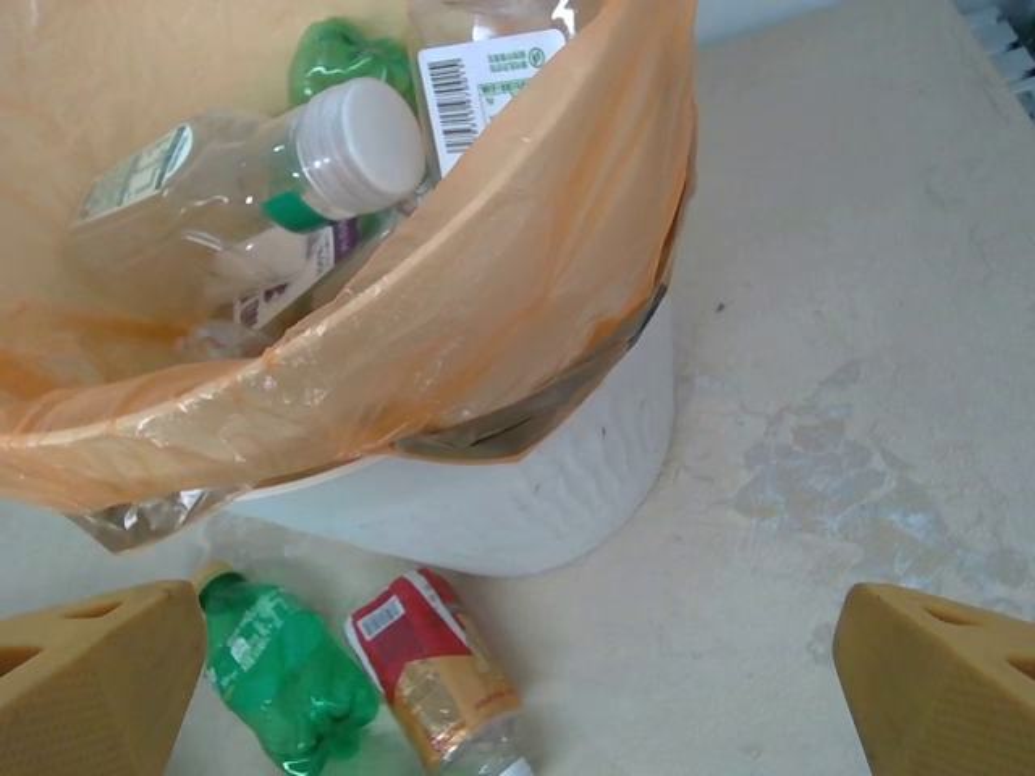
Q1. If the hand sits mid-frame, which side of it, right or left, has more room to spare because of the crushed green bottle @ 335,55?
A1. Right.

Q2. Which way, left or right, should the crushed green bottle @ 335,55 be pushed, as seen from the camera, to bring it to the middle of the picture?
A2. Right.

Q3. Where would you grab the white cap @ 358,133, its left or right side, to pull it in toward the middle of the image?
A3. Right.

